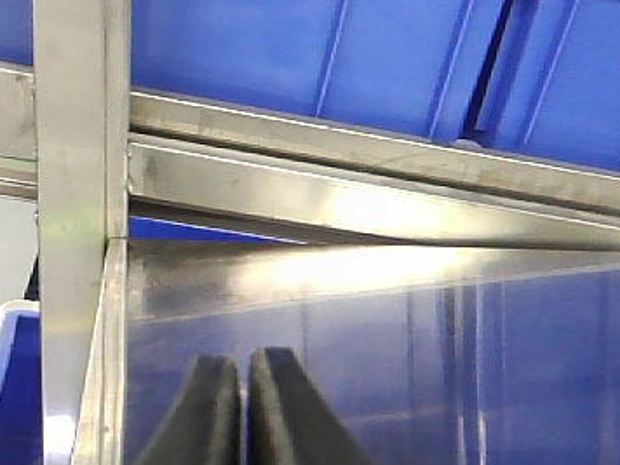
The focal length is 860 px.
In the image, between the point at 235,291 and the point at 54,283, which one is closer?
the point at 235,291

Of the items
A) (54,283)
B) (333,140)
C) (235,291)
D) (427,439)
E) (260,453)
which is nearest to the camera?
(260,453)

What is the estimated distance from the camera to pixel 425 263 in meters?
0.628

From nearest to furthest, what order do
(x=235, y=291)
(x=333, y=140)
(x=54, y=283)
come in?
(x=235, y=291)
(x=54, y=283)
(x=333, y=140)

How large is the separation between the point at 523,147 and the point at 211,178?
0.284 meters

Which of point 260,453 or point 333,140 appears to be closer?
point 260,453

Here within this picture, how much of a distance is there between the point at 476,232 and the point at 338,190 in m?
0.115

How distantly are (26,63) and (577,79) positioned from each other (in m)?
0.447

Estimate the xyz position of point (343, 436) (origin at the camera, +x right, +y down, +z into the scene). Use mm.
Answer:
(4, 22, 96)

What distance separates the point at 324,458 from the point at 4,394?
94.7 cm

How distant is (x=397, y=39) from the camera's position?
2.272ft

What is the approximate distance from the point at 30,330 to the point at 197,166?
540 millimetres

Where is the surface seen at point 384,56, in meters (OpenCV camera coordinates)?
(0.060, -0.142, 0.697)

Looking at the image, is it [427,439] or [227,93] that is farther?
[227,93]

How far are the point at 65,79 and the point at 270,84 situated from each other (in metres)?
0.183

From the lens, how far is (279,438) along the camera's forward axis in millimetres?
94

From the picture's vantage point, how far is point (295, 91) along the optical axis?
69.5 centimetres

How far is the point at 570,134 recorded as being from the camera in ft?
2.477

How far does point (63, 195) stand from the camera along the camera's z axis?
1.936 ft

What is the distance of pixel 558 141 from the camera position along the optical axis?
2.481 ft

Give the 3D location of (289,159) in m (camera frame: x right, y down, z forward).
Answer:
(-0.016, -0.058, 0.685)

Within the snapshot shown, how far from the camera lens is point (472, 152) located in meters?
0.697

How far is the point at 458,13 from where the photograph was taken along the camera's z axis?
0.692m
